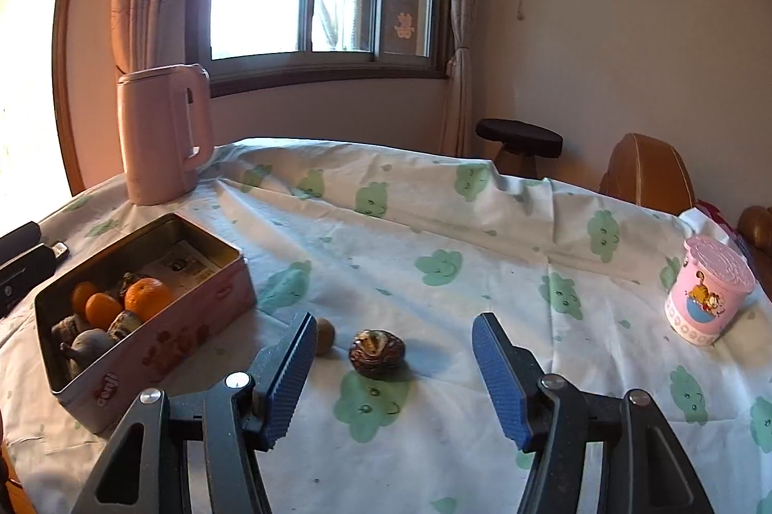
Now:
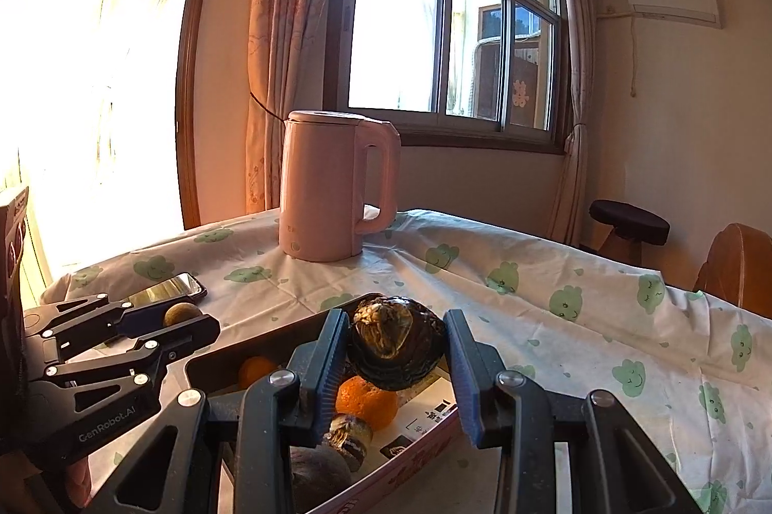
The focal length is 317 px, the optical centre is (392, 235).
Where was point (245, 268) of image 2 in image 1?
[100, 224]
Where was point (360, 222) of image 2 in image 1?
[186, 160]
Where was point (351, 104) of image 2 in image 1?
[214, 55]
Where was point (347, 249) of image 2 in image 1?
[180, 187]
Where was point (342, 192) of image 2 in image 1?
[167, 136]
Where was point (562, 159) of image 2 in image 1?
[444, 83]
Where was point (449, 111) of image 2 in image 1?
[321, 48]
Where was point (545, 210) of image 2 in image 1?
[430, 134]
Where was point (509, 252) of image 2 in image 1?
[316, 160]
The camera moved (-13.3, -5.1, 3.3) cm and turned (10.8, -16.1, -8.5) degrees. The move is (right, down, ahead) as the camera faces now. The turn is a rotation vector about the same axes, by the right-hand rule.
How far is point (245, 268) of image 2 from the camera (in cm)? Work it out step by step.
Match in image 1: (100, 224)
Lens distortion: too large to triangulate
Depth ≈ 42.0 cm
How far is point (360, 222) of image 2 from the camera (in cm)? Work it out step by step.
Match in image 1: (186, 160)
Lens distortion: too large to triangulate
Depth ≈ 47.3 cm
